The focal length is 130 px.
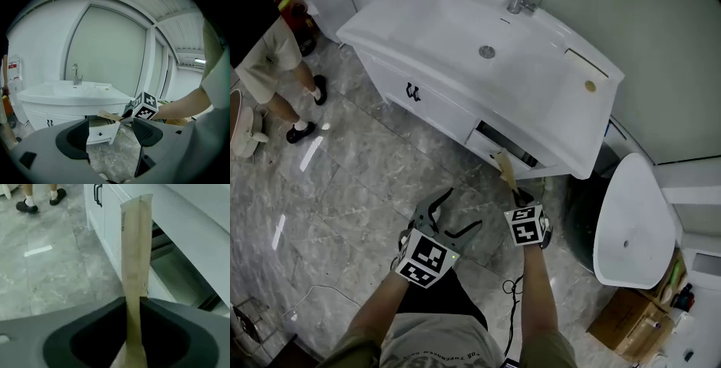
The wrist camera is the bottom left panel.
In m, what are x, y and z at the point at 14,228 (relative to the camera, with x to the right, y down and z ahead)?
(-0.906, -0.356, 1.031)

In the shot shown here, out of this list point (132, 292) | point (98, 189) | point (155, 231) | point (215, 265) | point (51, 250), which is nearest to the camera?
point (132, 292)

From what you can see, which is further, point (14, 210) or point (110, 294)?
point (14, 210)

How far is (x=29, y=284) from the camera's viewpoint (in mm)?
843

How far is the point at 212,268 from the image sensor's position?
0.573 feet

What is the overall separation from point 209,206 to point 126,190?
0.245 metres

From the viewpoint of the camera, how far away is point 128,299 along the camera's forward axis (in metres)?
0.111

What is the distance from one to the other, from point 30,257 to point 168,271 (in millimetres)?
925

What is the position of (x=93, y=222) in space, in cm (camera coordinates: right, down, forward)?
(-15.0, -33.7, 83.4)

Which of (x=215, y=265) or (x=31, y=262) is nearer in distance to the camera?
(x=215, y=265)

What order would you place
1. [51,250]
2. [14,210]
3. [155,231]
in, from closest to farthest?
[155,231]
[51,250]
[14,210]

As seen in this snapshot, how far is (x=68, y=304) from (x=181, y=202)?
2.600ft

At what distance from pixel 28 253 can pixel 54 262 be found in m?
0.232

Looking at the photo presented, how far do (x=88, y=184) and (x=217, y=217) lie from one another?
2.347 feet

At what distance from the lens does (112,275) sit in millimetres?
901

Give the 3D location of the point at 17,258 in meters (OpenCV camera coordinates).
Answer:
(-0.718, -0.084, 0.911)

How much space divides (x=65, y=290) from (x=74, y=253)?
27.7 cm

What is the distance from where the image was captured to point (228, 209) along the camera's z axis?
0.106 m

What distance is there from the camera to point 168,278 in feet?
1.688

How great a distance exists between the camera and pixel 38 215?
1.118 m

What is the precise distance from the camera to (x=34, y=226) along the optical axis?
3.465ft

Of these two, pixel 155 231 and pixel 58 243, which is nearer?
pixel 155 231

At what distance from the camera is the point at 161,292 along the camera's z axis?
36.0cm
